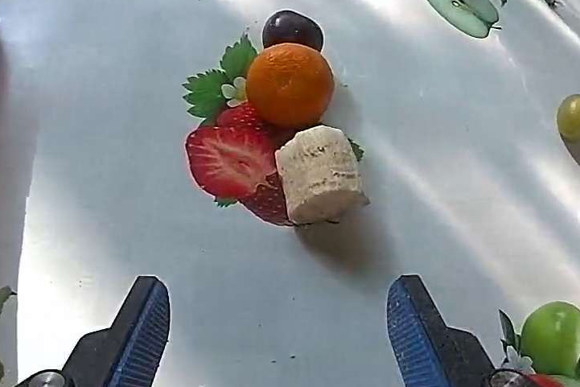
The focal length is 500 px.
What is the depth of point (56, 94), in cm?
19.7
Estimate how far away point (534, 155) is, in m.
0.245
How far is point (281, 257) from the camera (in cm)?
18.4
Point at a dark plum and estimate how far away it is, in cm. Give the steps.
Pixel: (293, 30)
Edges: (263, 28), (323, 32)
Size in the image = √((323 − 263)² + (32 − 28)²) = 60 px
True size ≈ 2.7 cm
Depth = focal length × true size ÷ size in the image = 500 × 2.7 ÷ 60 = 22.5 cm
